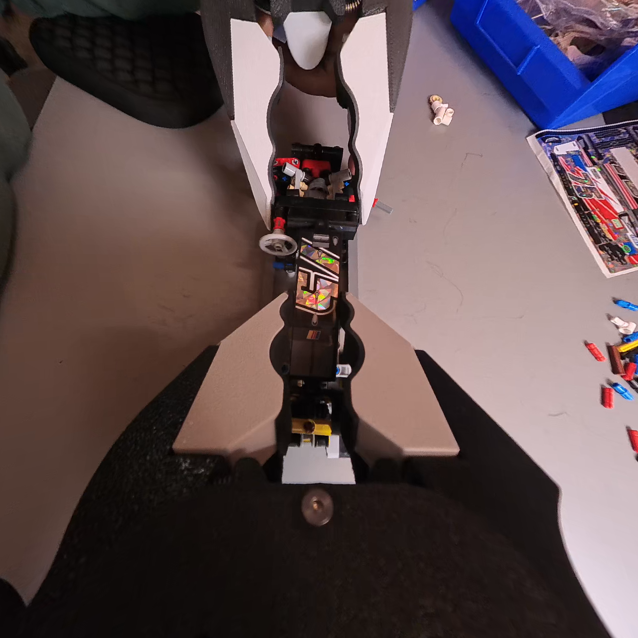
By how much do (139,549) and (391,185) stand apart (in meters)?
0.276

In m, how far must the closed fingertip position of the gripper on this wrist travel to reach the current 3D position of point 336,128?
0.202

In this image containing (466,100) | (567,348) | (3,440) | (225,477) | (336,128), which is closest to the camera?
(225,477)

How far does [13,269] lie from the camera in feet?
0.642

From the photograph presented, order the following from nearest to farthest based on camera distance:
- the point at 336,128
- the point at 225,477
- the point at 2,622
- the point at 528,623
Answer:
the point at 528,623
the point at 225,477
the point at 2,622
the point at 336,128

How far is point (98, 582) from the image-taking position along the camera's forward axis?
1.61 inches

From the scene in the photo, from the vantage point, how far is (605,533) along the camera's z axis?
18.1cm

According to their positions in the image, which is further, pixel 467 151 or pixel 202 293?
pixel 467 151

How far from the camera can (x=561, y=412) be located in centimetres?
20.2

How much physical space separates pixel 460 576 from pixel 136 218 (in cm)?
27.1

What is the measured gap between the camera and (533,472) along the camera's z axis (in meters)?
0.059

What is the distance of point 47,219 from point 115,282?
0.078m

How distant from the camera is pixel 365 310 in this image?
4.50 inches

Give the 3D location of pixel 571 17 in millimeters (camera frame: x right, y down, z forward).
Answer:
(225, -269, 239)

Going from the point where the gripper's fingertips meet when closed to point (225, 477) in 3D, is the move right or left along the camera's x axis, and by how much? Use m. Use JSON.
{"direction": "left", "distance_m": 0.022}

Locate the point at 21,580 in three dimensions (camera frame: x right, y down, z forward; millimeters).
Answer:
(-165, 145, 148)

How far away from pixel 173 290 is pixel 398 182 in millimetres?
217

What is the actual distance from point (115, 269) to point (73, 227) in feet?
0.166

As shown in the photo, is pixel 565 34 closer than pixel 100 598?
No

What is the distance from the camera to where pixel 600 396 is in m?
0.208

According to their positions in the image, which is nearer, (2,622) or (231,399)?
(231,399)

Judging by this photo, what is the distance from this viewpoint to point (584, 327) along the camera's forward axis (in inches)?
8.79

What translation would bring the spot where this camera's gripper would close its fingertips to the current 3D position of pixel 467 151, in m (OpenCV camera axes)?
(0.148, -0.153, 0.114)

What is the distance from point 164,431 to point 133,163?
0.259m

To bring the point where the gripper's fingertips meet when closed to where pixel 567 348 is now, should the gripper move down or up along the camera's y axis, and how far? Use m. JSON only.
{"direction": "down", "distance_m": 0.038}

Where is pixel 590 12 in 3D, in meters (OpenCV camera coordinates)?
(0.240, -0.270, 0.236)

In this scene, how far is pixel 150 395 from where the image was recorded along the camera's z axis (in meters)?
0.181
